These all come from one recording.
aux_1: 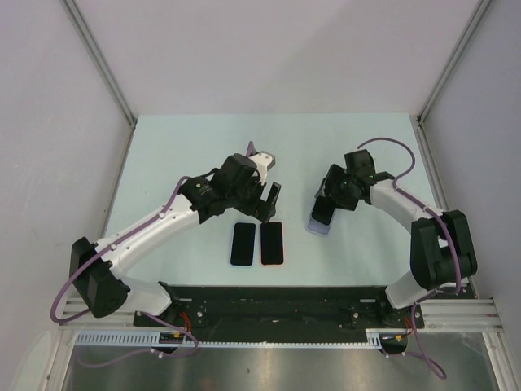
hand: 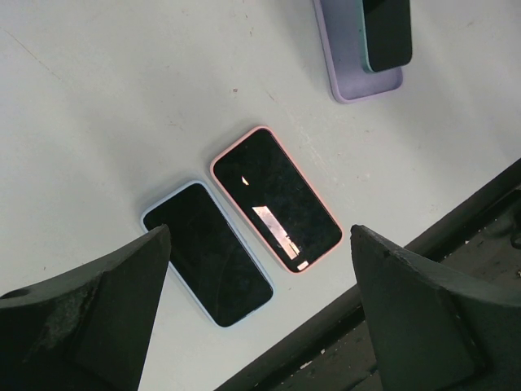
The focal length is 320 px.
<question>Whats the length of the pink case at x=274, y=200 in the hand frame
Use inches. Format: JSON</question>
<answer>{"answer_in": 5.8}</answer>
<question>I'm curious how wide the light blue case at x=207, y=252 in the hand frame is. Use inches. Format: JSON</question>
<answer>{"answer_in": 3.0}</answer>
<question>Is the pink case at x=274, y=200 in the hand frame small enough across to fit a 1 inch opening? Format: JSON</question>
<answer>{"answer": false}</answer>
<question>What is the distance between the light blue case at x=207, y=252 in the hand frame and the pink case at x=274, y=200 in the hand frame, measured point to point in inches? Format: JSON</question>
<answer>{"answer_in": 3.4}</answer>
